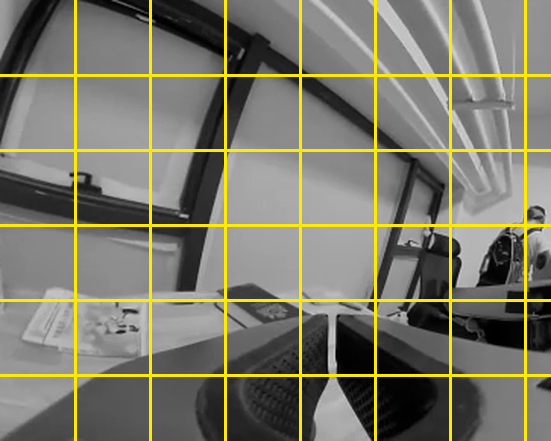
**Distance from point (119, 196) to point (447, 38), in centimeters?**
Around 161.6 cm

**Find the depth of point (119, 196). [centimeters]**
Around 90.9 cm

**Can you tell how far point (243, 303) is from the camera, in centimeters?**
Around 69.9 cm

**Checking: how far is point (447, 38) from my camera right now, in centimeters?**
Around 66.7 cm

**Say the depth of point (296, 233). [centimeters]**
Around 143.4 cm

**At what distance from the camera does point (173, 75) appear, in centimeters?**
Around 86.6 cm

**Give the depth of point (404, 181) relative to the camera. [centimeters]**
Around 196.1 cm

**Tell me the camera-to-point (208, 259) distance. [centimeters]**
Around 118.1 cm

